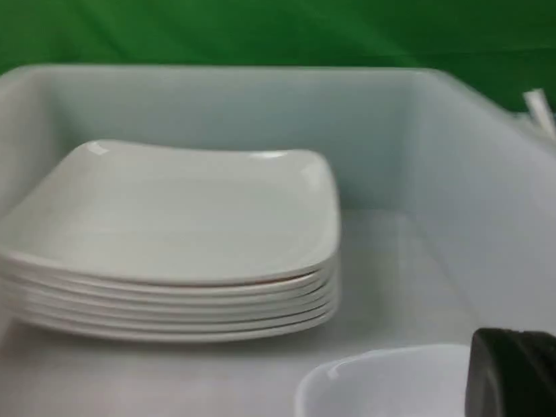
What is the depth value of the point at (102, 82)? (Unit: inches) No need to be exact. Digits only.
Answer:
23
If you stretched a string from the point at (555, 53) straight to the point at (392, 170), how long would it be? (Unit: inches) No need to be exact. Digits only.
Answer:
9
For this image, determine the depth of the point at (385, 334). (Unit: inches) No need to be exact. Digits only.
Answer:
17
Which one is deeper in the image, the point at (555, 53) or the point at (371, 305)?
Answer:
point at (555, 53)
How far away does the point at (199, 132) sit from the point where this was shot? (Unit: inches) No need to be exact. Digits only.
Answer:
24
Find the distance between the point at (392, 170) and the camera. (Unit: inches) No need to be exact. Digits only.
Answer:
25
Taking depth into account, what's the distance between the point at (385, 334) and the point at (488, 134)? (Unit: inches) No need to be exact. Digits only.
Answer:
7
